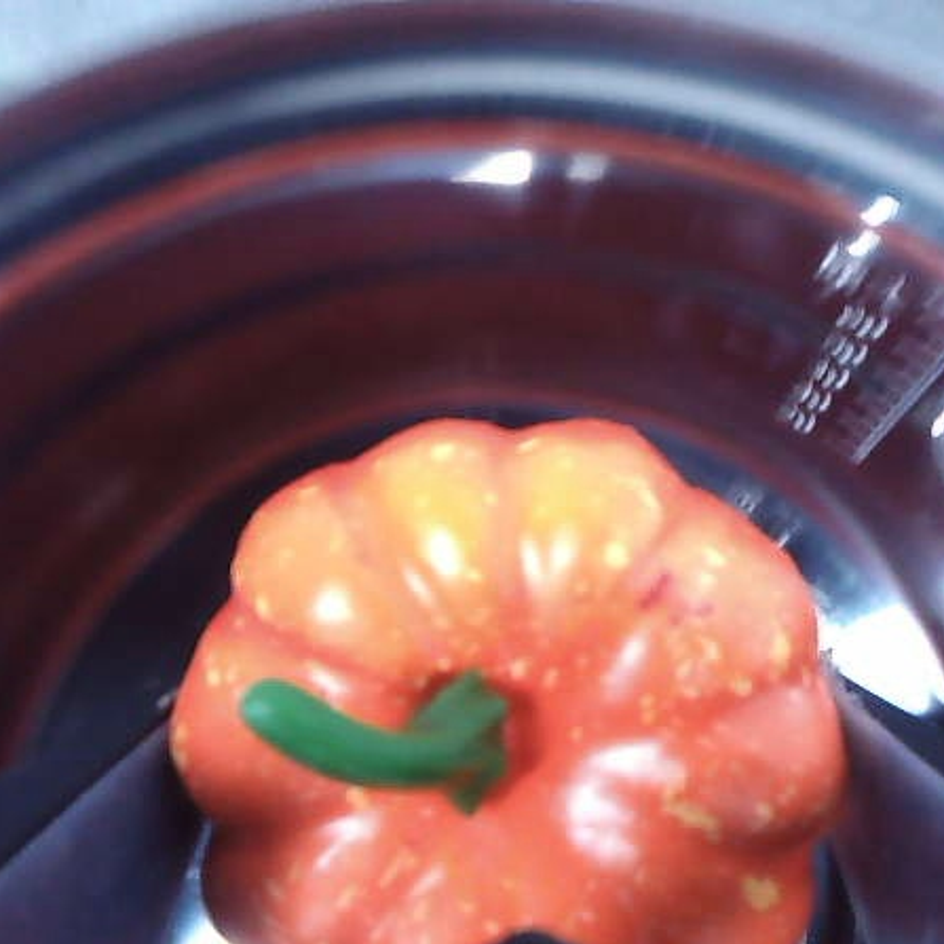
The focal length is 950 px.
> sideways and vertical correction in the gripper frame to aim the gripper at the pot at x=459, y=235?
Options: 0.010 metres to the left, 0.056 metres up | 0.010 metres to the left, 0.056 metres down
0.010 metres to the left, 0.056 metres up
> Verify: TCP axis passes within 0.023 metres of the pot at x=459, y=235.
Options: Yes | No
No
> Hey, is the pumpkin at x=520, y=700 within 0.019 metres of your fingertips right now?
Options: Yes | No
No
